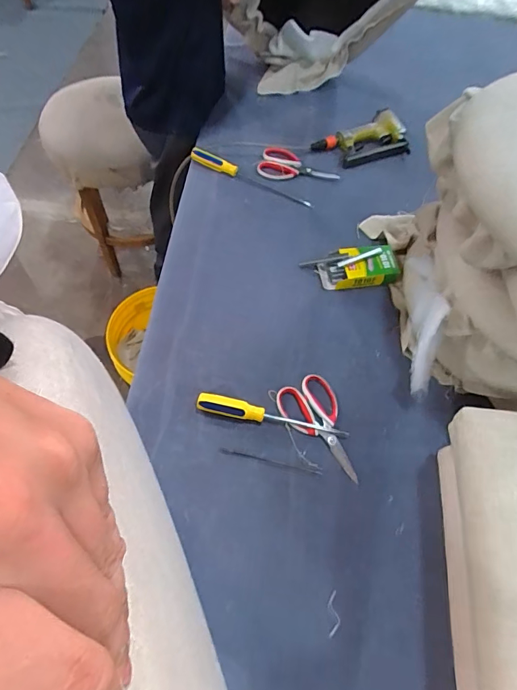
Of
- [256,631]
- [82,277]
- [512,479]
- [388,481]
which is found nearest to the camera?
[512,479]

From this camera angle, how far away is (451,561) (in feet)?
1.928

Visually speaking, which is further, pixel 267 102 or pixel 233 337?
pixel 267 102

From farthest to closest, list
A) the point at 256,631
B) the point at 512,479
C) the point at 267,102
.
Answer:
the point at 267,102 > the point at 256,631 > the point at 512,479

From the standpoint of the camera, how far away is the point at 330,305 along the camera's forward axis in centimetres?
83.5

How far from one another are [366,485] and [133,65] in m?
1.009

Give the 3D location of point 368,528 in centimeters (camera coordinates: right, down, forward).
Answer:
(16.8, 28.1, 64.7)

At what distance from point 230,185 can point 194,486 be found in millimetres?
688

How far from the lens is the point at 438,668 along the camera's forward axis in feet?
1.810

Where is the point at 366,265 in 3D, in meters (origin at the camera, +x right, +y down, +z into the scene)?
(0.214, -0.159, 0.843)

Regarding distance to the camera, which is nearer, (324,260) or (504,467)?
(504,467)

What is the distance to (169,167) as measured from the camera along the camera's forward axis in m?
1.171

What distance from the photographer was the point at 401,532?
0.640 m

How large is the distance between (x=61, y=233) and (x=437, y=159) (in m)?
1.645

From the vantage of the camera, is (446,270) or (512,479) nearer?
(512,479)

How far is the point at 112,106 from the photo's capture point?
1.395 m

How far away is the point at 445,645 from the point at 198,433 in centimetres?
44.8

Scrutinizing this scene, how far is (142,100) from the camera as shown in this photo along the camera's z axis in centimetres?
101.1

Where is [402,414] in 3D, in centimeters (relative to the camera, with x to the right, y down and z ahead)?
(25.0, 12.0, 73.4)

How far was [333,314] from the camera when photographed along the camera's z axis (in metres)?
0.827

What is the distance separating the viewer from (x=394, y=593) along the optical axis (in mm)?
602

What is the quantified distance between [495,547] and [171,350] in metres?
0.557

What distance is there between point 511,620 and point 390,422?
0.329m
